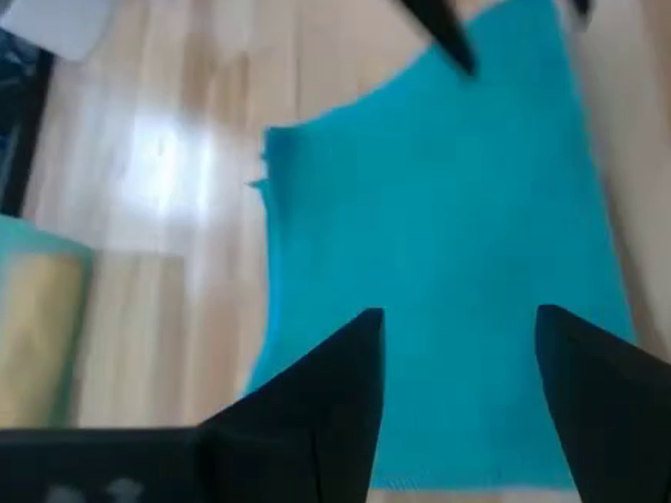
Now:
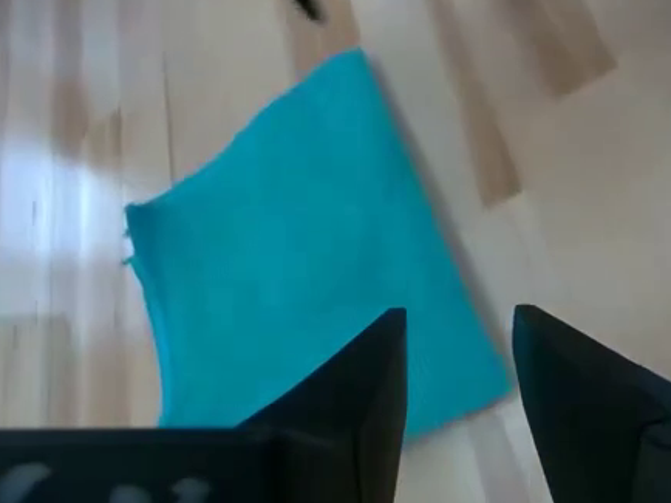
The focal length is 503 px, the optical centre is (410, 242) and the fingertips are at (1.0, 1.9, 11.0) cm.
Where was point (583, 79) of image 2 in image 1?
out of view
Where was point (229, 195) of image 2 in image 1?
[368, 134]
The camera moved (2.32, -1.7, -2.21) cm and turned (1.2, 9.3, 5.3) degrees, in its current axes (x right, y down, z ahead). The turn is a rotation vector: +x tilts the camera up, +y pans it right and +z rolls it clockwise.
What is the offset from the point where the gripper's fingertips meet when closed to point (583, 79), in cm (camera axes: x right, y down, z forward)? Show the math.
Same point in image 1: out of view, so can't triangulate
Depth by eye ≈ 16.5 cm
Right of the camera = (x - centre x) × depth / focal length = (583 - 410) × 16.5 / 503 = 5.7 cm
Down from the camera = (y - centre y) × depth / focal length = (79 - 242) × 16.5 / 503 = -5.3 cm
From the fingertips = (right, down, depth) - fingertips = (5.7, -5.3, 16.5) - (1.0, 1.9, 11.0) = (4.7, -7.2, 5.5) cm
Would closing now pinch that exact spot? no
